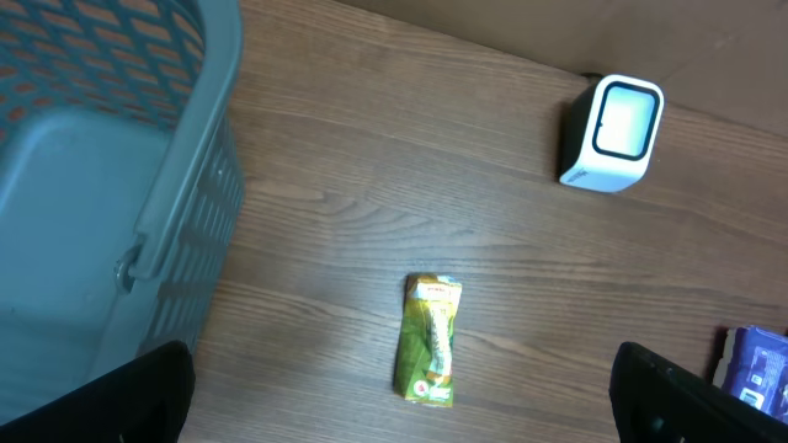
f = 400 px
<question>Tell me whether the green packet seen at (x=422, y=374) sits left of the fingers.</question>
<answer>No.</answer>
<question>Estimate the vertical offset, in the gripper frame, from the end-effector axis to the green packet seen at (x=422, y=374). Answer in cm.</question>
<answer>25.2 centimeters down.</answer>
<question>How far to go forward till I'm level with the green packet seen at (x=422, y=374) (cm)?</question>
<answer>Approx. 23.3 centimeters.</answer>
